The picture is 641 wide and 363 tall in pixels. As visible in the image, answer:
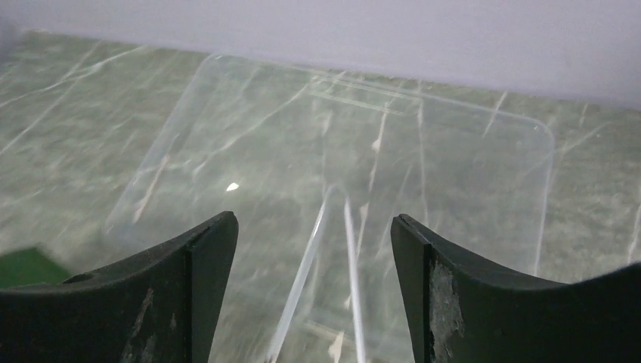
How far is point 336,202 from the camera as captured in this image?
32.1cm

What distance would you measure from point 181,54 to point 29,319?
1.408 feet

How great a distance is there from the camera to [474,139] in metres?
0.34

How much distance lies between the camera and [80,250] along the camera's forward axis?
321mm

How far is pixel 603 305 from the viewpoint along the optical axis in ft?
0.13

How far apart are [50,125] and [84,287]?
436mm

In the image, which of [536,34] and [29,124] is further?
[29,124]

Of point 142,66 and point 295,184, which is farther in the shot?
point 142,66

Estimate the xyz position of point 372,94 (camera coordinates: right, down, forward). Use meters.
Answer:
(0.051, -0.096, 0.366)

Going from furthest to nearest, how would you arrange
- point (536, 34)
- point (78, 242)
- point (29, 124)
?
1. point (29, 124)
2. point (78, 242)
3. point (536, 34)

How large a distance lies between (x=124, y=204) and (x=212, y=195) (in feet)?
0.31

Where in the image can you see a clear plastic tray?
(453,174)

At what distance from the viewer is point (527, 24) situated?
290 millimetres

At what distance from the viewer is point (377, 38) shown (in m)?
0.34

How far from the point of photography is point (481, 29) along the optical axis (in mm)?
304

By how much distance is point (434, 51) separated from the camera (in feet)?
1.11

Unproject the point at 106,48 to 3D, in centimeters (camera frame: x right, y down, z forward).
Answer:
(-29.1, -17.4, 42.8)

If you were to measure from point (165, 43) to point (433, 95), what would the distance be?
0.34 m
